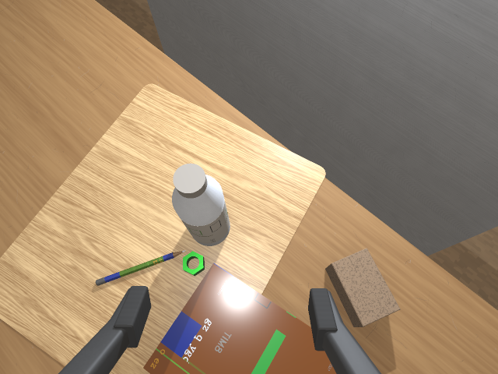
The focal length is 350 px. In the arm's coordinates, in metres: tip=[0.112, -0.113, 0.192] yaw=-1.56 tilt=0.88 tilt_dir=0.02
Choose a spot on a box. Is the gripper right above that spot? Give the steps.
Box: pixel (362, 288)
Where the gripper would land if it went straight down: (245, 318)
Gap right in the picture ~ 0.133 m
Gap up in the picture ~ 0.033 m
Picture right, in the arm's axes = (cos(yaw), sin(yaw)) = (cos(-1.56), sin(-1.56)) = (0.011, -1.000)
Picture up, in the arm's axes = (-sin(yaw), cos(yaw)) = (1.000, 0.011)
Move = gap right * picture right + gap up * picture up = 0.133 * (0.011, -1.000) + 0.033 * (1.000, 0.011) = (0.034, -0.133) m
Goal = tip + move = (0.112, -0.113) + (0.034, -0.133) = (0.146, -0.246) m
Distance to move = sqrt(0.034**2 + (-0.133)**2) = 0.137 m
Lined up (within 0.02 m)? 0.137 >= 0.02, so no
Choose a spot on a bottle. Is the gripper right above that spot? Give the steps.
Bottle: pixel (200, 205)
Where the gripper would land if it went straight down: (245, 318)
Gap right in the picture ~ -0.043 m
Gap up in the picture ~ 0.098 m
Picture right, in the arm's axes = (cos(yaw), sin(yaw)) = (cos(-1.56), sin(-1.56)) = (0.011, -1.000)
Picture up, in the arm's axes = (-sin(yaw), cos(yaw)) = (1.000, 0.011)
Move = gap right * picture right + gap up * picture up = -0.043 * (0.011, -1.000) + 0.098 * (1.000, 0.011) = (0.098, 0.044) m
Goal = tip + move = (0.112, -0.113) + (0.098, 0.044) = (0.210, -0.069) m
Distance to move = sqrt(0.098**2 + 0.044**2) = 0.107 m
Lined up (within 0.02 m)? 0.107 >= 0.02, so no
